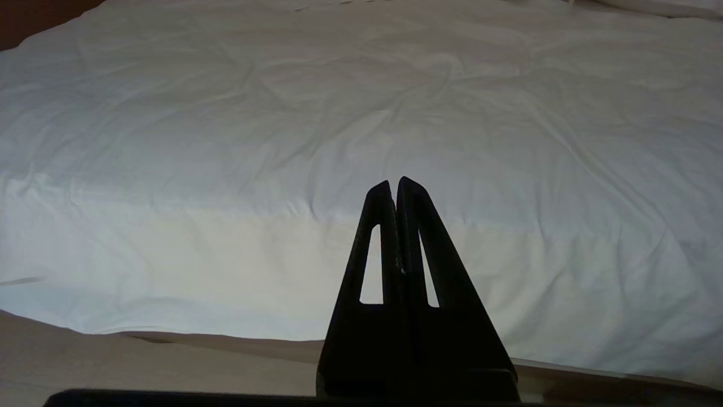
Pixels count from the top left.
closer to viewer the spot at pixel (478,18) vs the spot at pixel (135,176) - The spot at pixel (135,176)
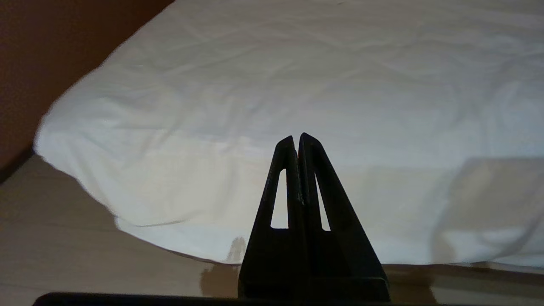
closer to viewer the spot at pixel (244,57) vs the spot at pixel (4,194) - The spot at pixel (244,57)
